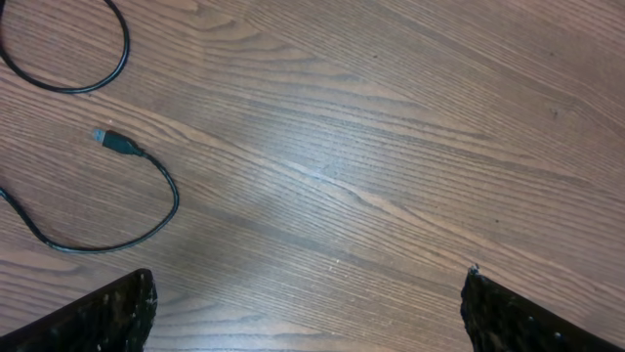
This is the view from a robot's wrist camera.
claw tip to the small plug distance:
0.284 m
